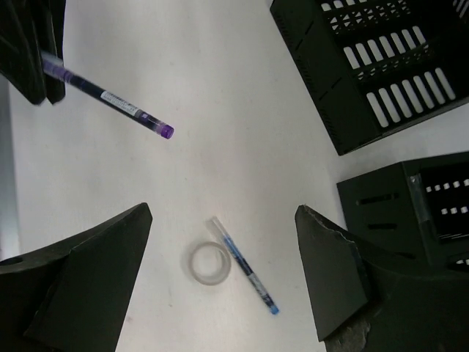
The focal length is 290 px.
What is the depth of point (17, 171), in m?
0.336
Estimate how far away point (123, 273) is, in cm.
11.5
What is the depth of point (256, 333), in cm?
35.0
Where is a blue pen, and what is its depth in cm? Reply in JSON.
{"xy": [222, 234], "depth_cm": 36.4}
